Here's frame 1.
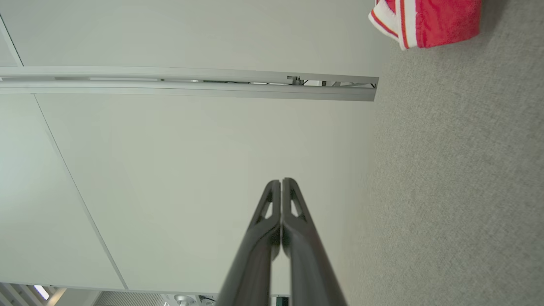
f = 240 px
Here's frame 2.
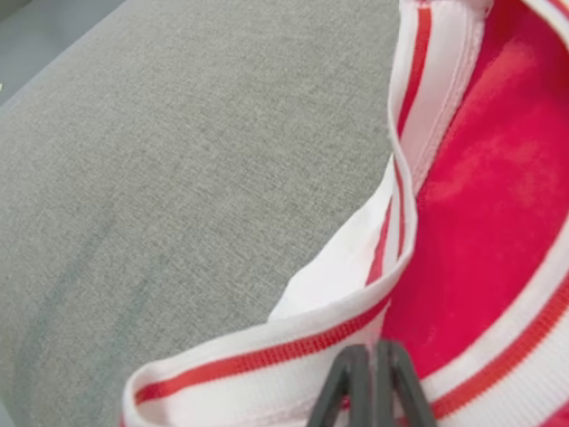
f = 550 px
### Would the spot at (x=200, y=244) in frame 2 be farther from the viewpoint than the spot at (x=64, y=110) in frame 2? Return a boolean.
False

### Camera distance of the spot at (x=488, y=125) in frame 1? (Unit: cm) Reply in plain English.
Along the camera's viewing axis, the spot at (x=488, y=125) in frame 1 is 15 cm out.

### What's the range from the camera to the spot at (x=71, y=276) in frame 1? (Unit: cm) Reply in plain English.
In camera coordinates, the spot at (x=71, y=276) in frame 1 has a depth of 101 cm.

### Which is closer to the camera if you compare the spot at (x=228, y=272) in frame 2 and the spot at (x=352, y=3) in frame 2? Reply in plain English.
Weighing the spot at (x=228, y=272) in frame 2 against the spot at (x=352, y=3) in frame 2 for camera distance, the nearer is the spot at (x=228, y=272) in frame 2.

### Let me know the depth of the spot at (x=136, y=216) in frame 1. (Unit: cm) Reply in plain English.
Looking through the camera, the spot at (x=136, y=216) in frame 1 is about 84 cm away.

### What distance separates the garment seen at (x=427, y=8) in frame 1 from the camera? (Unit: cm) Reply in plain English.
From where the picture was taken, the garment seen at (x=427, y=8) in frame 1 is about 16 cm away.

